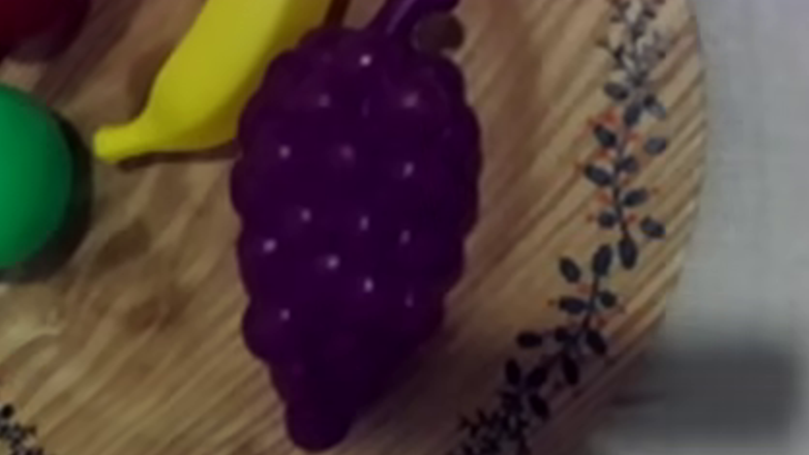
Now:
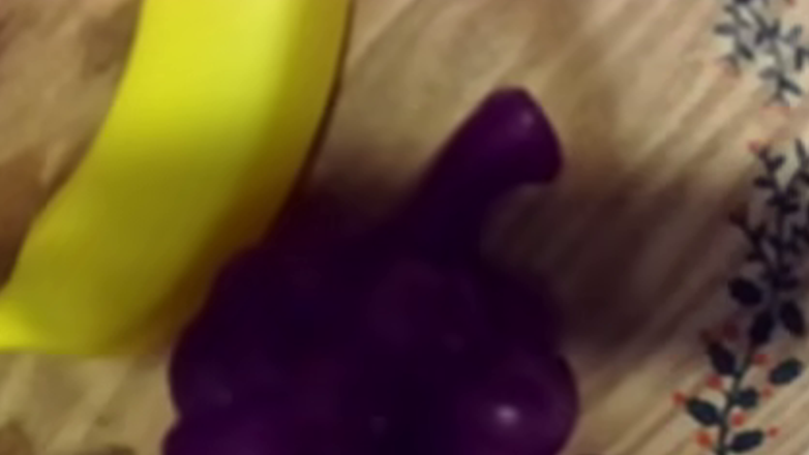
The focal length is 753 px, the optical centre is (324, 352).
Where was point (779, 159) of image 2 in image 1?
[626, 3]
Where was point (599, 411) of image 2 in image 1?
[524, 179]
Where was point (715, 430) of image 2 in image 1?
[609, 190]
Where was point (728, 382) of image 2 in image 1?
[613, 153]
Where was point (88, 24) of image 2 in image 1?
out of view
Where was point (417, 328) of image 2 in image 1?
[356, 54]
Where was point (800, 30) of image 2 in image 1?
out of view
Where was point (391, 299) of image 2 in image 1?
[345, 44]
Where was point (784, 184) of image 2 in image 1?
[633, 19]
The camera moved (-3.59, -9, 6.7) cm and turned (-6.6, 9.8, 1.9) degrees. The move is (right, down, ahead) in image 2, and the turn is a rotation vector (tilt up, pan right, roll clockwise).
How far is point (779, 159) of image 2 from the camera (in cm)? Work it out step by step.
Same point in image 1: (626, 3)
Lens distortion: too large to triangulate
Depth by eye ≈ 12.3 cm
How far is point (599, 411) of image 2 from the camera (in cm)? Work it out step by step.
Same point in image 1: (524, 179)
Lens distortion: too large to triangulate
Depth by eye ≈ 14.7 cm
